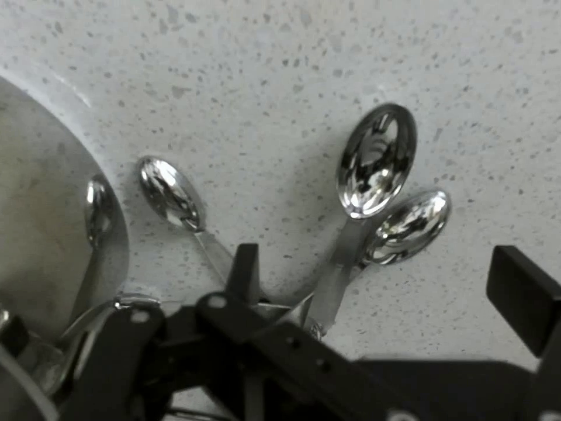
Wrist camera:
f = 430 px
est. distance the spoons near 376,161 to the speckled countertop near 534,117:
3.0 in.
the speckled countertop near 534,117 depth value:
7.3 in.
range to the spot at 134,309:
4.3 in.
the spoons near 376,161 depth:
6.7 in.
